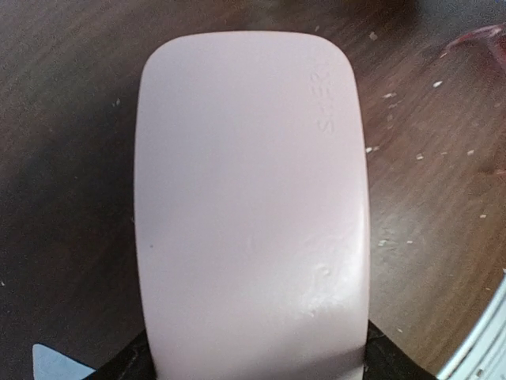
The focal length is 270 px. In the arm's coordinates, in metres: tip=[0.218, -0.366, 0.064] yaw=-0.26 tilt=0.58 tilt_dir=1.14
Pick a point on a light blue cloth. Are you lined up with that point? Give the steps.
Light blue cloth: pixel (62, 370)
Spot straight below the gripper: (262, 336)
Offset right in the picture ≈ -0.135 m
Offset up in the picture ≈ -0.063 m
Picture right, in the arm's axes = (cos(yaw), sin(yaw)) = (cos(-0.26), sin(-0.26)) = (0.966, -0.257)
Picture up, in the arm's axes = (-sin(yaw), cos(yaw)) = (0.257, 0.966)
Move = offset right · picture right + offset up · picture up = -0.135 · (0.966, -0.257) + (-0.063) · (0.257, 0.966) = (-0.147, -0.026) m
Goal = tip + move = (0.218, -0.366) + (-0.147, -0.026) = (0.071, -0.392) m
Length of the move = √((-0.147)² + (-0.026)²) = 0.149 m
Lined up (within 0.02 m)? 0.149 ≥ 0.02, so no
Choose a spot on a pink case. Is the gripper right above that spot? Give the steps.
Pink case: pixel (251, 210)
Spot straight below the gripper: (262, 336)
Offset right in the picture ≈ -0.007 m
Offset up in the picture ≈ 0.046 m
Picture right, in the arm's axes = (cos(yaw), sin(yaw)) = (cos(-0.26), sin(-0.26)) = (0.966, -0.257)
Picture up, in the arm's axes = (-sin(yaw), cos(yaw)) = (0.257, 0.966)
Move = offset right · picture right + offset up · picture up = -0.007 · (0.966, -0.257) + 0.046 · (0.257, 0.966) = (0.005, 0.046) m
Goal = tip + move = (0.218, -0.366) + (0.005, 0.046) = (0.223, -0.320) m
Length of the move = √(0.005² + 0.046²) = 0.046 m
Lined up (within 0.02 m)? 0.046 ≥ 0.02, so no
